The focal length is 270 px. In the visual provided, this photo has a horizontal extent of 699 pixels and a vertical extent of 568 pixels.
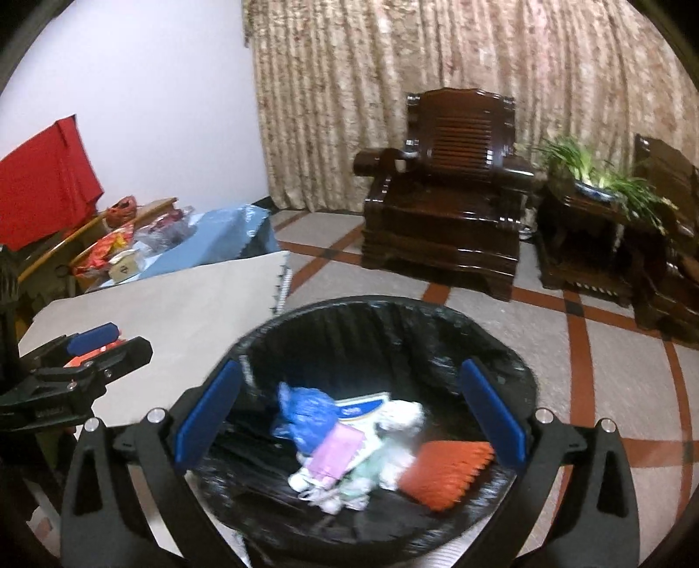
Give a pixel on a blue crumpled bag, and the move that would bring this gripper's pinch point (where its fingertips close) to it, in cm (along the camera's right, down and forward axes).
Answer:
[306, 415], offset (-6.0, 13.3, 19.1)

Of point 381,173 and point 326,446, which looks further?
point 381,173

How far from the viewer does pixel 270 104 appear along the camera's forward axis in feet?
6.68

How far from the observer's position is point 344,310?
1.222ft

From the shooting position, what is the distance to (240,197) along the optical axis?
228.3 cm

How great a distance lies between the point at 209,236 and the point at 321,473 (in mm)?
797

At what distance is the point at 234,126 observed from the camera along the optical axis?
1.97m

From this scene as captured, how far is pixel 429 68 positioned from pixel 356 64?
60.6 cm

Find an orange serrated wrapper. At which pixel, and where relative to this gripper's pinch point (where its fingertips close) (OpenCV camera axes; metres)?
[446, 474], offset (0.078, 0.121, 0.044)

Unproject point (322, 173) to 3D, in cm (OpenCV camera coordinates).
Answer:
(-25.1, -99.4, 220.4)

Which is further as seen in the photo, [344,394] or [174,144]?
[174,144]

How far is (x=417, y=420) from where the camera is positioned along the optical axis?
301 mm

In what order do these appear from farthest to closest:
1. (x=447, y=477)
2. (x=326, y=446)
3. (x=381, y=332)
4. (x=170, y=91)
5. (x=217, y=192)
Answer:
(x=217, y=192), (x=170, y=91), (x=381, y=332), (x=326, y=446), (x=447, y=477)

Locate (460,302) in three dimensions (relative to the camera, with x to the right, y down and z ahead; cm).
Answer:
(48.8, 6.8, 112.7)

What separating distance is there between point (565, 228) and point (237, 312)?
1.35m

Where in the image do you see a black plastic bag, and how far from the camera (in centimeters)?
[385, 323], 36.3 centimeters

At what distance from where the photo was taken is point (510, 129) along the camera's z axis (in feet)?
3.71

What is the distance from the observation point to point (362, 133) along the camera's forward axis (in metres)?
1.86

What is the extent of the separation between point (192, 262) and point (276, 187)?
6.949 ft

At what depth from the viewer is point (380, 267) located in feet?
4.71
